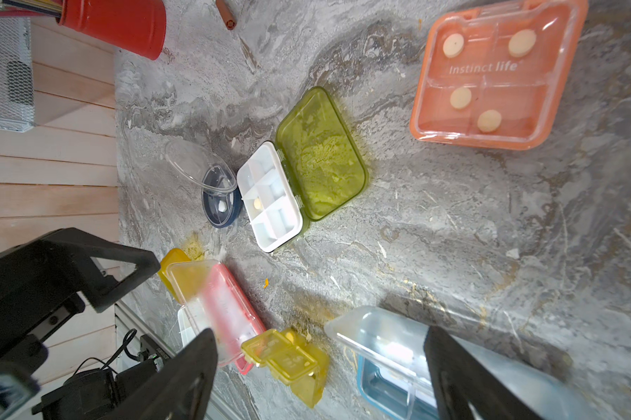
In the approach direction, what's the distance between the fingertips and the brown marker?
Answer: Around 27.7 cm
to point at the brown marker how must the gripper move in left right and up down
Answer: 11.4 cm to the left / 15.0 cm up
